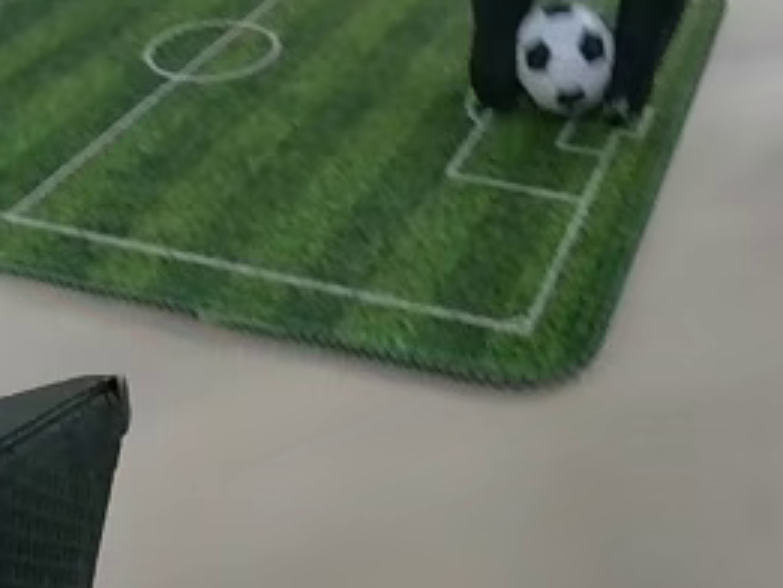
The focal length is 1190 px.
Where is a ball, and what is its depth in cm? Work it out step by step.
Location: (565, 58)
Opposite edges: (565, 1), (565, 112)
Apparent size = 112 − 1 = 111 px
True size ≈ 2.4 cm
Depth = focal length × true size ÷ apparent size = 1190 × 2.4 ÷ 111 = 25.7 cm
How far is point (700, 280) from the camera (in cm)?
21.7
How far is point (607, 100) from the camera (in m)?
0.26
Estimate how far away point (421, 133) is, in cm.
25.9
